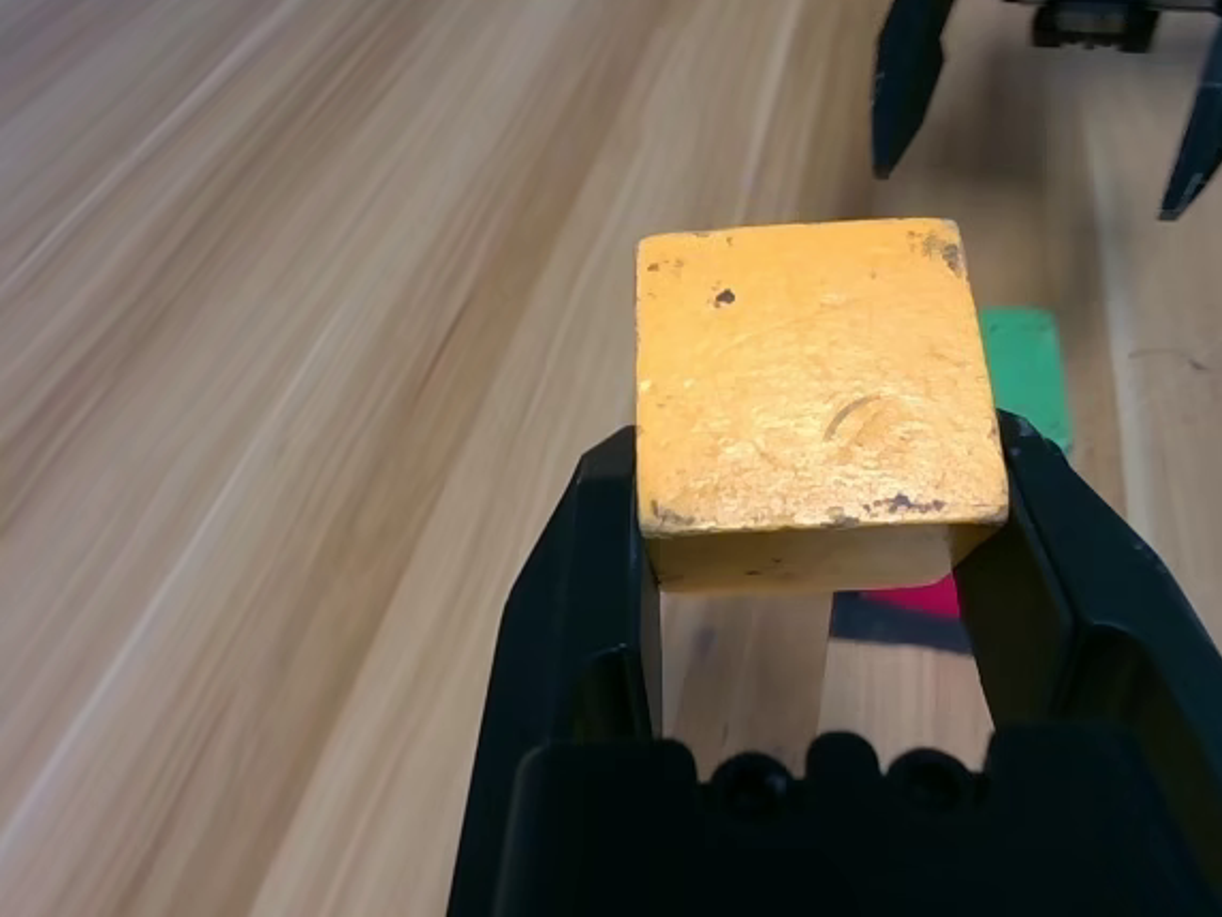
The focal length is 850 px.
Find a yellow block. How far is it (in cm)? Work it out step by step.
Position in the image: (819, 447)
Endpoints: (638, 417), (989, 397)
Size in pixels = √((989 − 638)² + (417 − 397)²) = 352 px
Real size ≈ 3.9 cm
Depth = focal length × real size / size in pixels = 850 × 3.9 / 352 = 9.4 cm
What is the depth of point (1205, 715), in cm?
7.0
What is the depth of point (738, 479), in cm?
9.3
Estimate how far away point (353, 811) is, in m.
0.227
